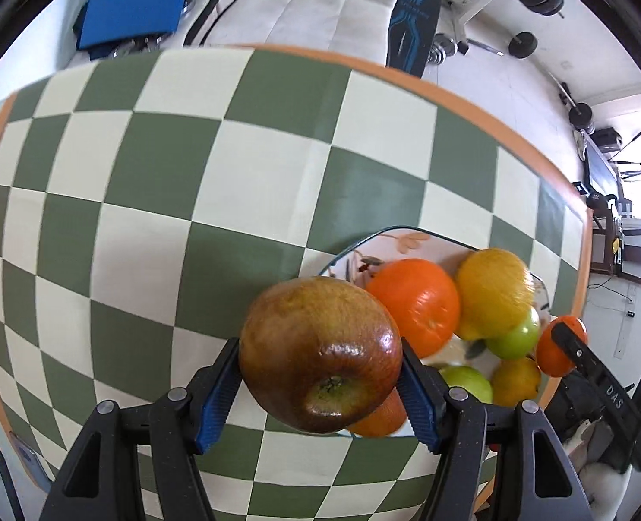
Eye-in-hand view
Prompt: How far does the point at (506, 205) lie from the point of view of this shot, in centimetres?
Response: 21.3 centimetres

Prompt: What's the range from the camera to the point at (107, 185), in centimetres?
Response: 14.7 centimetres

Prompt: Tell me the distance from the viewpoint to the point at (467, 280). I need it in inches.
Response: 6.0 inches

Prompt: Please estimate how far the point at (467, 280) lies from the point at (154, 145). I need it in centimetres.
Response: 23.6 centimetres

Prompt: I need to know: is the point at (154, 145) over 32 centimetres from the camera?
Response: no

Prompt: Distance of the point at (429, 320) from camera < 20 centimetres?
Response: yes

